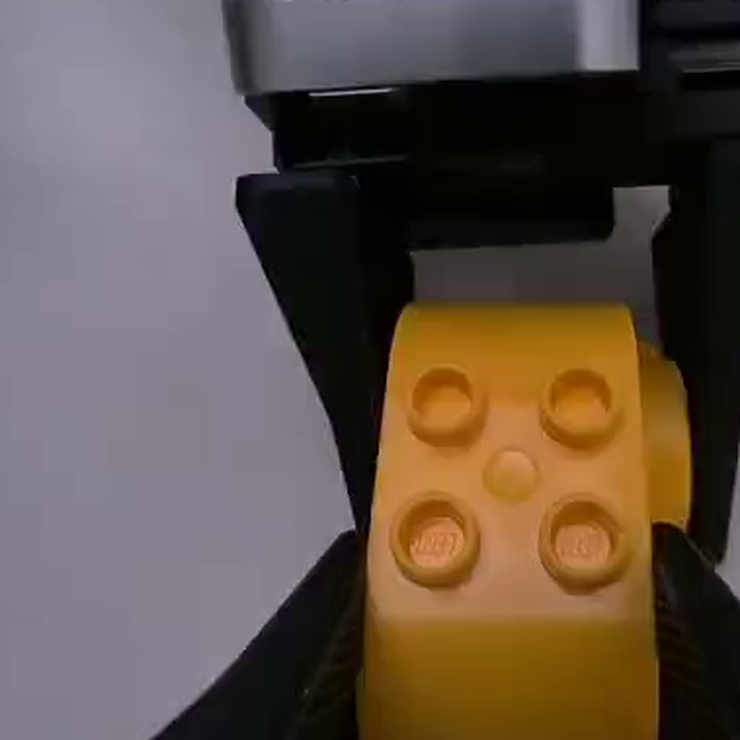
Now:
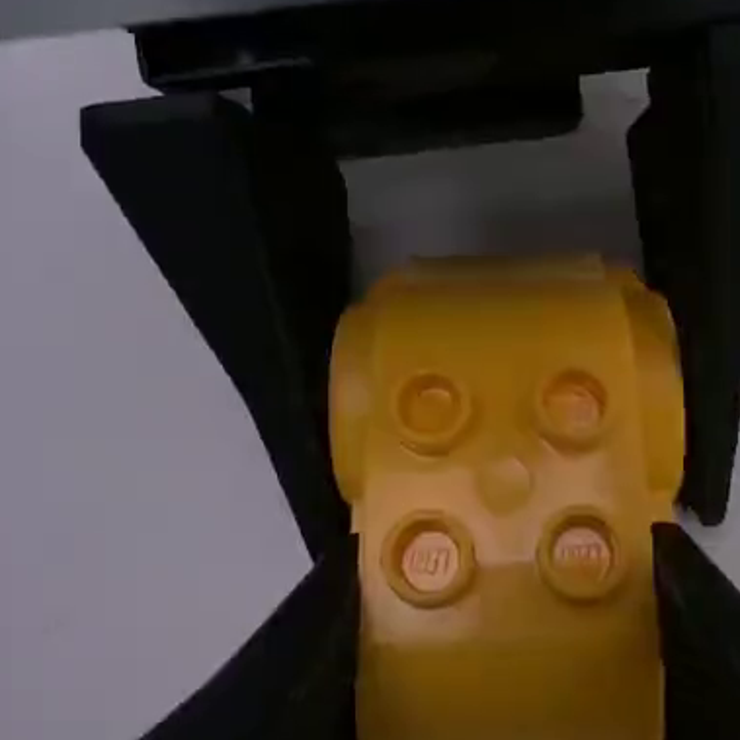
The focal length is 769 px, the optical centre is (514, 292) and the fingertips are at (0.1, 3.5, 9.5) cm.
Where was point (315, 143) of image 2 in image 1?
[396, 227]
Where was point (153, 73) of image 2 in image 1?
[285, 163]
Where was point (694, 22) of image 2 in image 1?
[700, 137]
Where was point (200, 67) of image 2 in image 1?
[318, 159]
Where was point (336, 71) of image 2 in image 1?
[425, 162]
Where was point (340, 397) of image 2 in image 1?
[385, 416]
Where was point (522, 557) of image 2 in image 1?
[524, 541]
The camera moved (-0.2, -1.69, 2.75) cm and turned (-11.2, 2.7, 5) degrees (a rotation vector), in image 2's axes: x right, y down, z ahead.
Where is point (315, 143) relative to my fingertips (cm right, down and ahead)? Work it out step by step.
In image 1: (396, 227)
Lens distortion: small
Corrected for the turn = (396, 227) rotated by (11.2, -2.7, -5) degrees = (341, 83)
Shift in y = 83 - 143 = -60 px
Pixels from centre = 83 - 292 = -209 px
Depth = (focal length · move down - pixels from centre · move ahead) / shift = (769 · (-1.69) - (-209) · 2.75) / (-60) = (-1299.61 - (-574.75)) / (-60) = -724.86 / (-60) = 12.1 cm
Right of the camera = (x - centre x) · depth / focal length = (315 - 514) · 12.1 / 769 = -3.1 cm
Down from the camera = (y - centre y) · depth / focal length = (143 - 292) · 12.1 / 769 = -2.3 cm
From the fingertips = (right, down, depth) - fingertips = (-3.1, -2.3, 12.1) - (0.1, 3.5, 9.5) = (-3.2, -5.8, 2.6) cm
Between the fingers? no
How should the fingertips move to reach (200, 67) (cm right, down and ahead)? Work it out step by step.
In image 1: (318, 159)
Lens distortion: small
Corrected for the turn = (318, 159) rotated by (11.2, -2.7, -5) degrees = (249, 15)
Shift in y = 15 - 67 = -52 px
Pixels from centre = 15 - 292 = -277 px
Depth = (focal length · move down - pixels from centre · move ahead) / shift = (769 · (-1.69) - (-277) · 2.75) / (-52) = (-1299.61 - (-761.75)) / (-52) = -537.86 / (-52) = 10.3 cm
Right of the camera = (x - centre x) · depth / focal length = (200 - 514) · 10.3 / 769 = -4.2 cm
Down from the camera = (y - centre y) · depth / focal length = (67 - 292) · 10.3 / 769 = -3.0 cm
From the fingertips = (right, down, depth) - fingertips = (-4.2, -3.0, 10.3) - (0.1, 3.5, 9.5) = (-4.3, -6.5, 0.8) cm
Between the fingers? no
